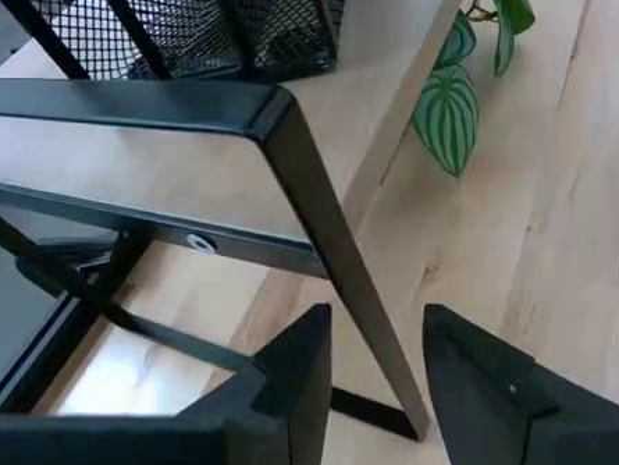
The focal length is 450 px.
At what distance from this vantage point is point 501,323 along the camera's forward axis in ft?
0.706

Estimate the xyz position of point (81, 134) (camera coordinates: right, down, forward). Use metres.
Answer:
(-0.070, -0.030, 0.143)

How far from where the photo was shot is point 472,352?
0.076 metres

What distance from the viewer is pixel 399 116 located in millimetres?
116

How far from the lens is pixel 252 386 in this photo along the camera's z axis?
65 mm

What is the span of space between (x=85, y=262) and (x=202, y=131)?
0.269m

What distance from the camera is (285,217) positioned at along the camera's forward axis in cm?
9.8

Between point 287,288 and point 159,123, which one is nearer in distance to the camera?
point 159,123

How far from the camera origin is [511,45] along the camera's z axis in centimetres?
29.1

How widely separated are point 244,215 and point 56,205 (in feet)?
0.234

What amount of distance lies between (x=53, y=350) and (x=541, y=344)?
28.0cm

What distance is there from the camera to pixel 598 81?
287 mm

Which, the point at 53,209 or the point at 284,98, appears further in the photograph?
the point at 53,209

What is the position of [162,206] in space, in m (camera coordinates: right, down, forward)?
(-0.036, -0.006, 0.114)

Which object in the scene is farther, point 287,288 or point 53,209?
point 287,288

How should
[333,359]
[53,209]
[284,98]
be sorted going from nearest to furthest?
[284,98] → [53,209] → [333,359]

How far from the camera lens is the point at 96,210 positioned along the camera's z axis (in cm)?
12.6

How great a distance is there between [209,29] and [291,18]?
0.086 feet

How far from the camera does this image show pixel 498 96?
308mm

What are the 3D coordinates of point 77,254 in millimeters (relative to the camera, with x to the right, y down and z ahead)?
(-153, 14, 305)

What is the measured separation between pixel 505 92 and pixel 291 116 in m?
0.288

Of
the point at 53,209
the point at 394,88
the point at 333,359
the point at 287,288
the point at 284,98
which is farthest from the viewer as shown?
the point at 287,288

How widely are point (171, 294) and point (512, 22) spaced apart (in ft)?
0.939
